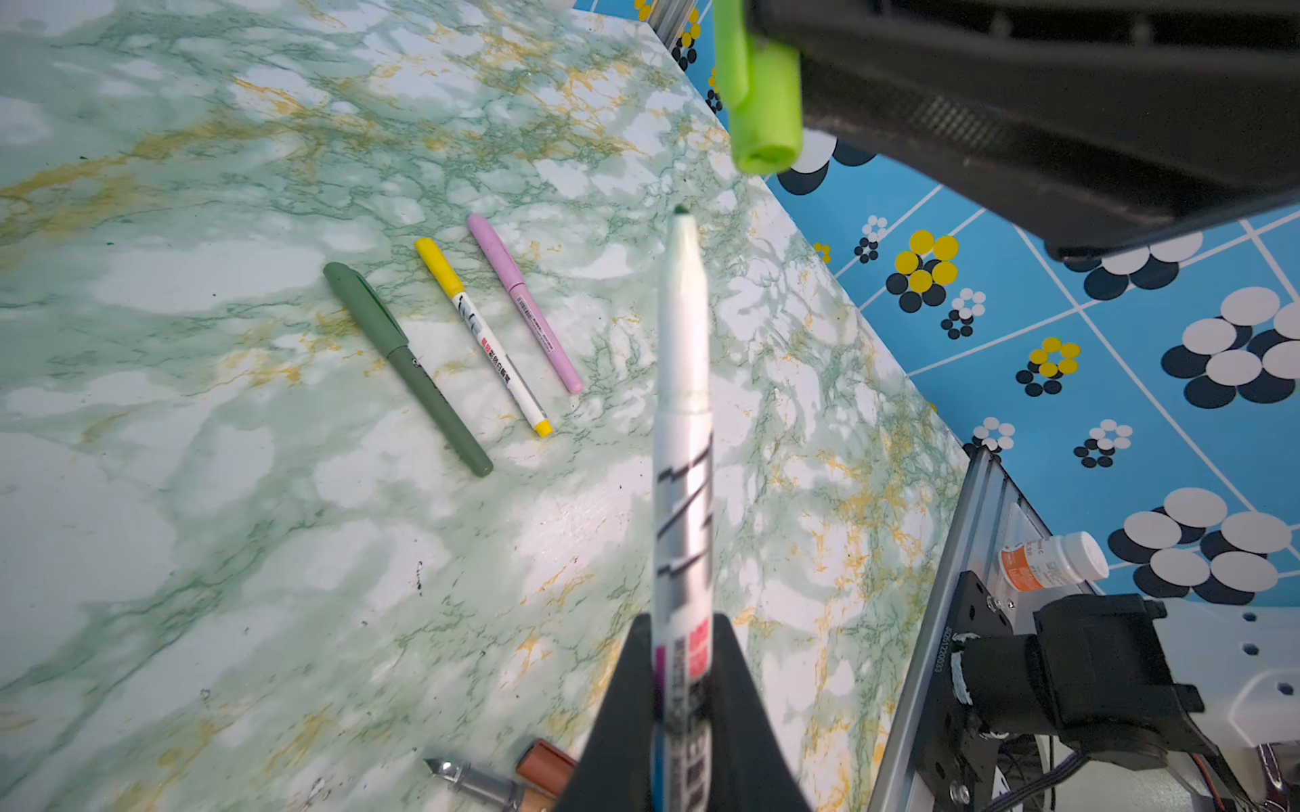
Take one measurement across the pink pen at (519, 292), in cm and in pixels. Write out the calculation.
Physical size ~ 13.8 cm
Edges: (473, 214), (579, 392)
Size in pixels = sqrt((579 - 473)**2 + (392 - 214)**2) = 207 px
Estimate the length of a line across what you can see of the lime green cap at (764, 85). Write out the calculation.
Physical size ~ 1.2 cm
Edges: (719, 88), (799, 83)
Size in pixels = sqrt((799 - 719)**2 + (88 - 83)**2) = 80 px
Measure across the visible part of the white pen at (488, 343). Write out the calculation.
Physical size ~ 14.1 cm
Edges: (421, 239), (548, 434)
Size in pixels = sqrt((548 - 421)**2 + (434 - 239)**2) = 233 px
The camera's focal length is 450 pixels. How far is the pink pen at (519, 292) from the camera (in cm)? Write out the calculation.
Distance = focal length * physical size / size in pixels = 450 * 13.8 / 207 = 30.0 cm
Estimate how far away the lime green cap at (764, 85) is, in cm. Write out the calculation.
Distance = focal length * physical size / size in pixels = 450 * 1.2 / 80 = 6.8 cm
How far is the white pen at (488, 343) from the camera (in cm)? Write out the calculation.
Distance = focal length * physical size / size in pixels = 450 * 14.1 / 233 = 27.2 cm
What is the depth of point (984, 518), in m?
0.525
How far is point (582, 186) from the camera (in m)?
0.406
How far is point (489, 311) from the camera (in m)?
0.302
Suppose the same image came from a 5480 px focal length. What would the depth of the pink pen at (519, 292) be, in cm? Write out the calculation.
Distance = focal length * physical size / size in pixels = 5480 * 13.8 / 207 = 365.3 cm
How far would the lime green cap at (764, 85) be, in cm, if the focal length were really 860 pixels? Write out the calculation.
Distance = focal length * physical size / size in pixels = 860 * 1.2 / 80 = 12.9 cm
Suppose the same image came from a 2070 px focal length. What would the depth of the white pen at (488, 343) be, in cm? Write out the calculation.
Distance = focal length * physical size / size in pixels = 2070 * 14.1 / 233 = 125.3 cm
